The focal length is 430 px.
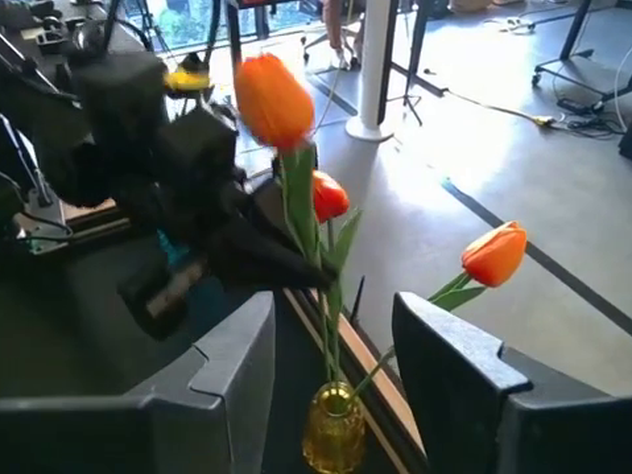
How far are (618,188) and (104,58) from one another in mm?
2644

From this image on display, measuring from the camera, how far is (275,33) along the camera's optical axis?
380.9 cm

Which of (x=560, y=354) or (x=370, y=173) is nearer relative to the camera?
(x=560, y=354)

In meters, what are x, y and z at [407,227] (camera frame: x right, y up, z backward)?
(0.430, 0.043, -2.046)

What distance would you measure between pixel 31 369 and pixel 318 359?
370mm

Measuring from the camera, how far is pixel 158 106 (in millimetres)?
302

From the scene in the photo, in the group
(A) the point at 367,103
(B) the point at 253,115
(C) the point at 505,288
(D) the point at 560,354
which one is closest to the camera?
(B) the point at 253,115

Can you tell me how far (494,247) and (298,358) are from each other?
34.0 cm

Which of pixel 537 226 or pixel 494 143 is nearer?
pixel 537 226

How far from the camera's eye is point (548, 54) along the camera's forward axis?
11.900 ft

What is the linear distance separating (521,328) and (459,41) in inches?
123.99

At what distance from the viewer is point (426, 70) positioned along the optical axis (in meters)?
3.429

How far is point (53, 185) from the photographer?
0.359 metres

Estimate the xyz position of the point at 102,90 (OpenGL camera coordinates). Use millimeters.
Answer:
(-138, 95, -271)

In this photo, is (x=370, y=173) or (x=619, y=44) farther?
(x=619, y=44)

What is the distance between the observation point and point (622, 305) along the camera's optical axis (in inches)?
67.22

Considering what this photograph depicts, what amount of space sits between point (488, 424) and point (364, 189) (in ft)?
7.383

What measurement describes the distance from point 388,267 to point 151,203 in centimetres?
161.2

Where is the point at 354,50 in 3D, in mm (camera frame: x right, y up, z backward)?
(304, 1486, -3426)

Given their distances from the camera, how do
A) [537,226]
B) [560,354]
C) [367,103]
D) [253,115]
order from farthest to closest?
[367,103]
[537,226]
[560,354]
[253,115]

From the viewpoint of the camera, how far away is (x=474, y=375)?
0.068 m

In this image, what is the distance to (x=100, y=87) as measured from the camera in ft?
0.886

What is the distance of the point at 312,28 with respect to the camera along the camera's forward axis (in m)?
3.742
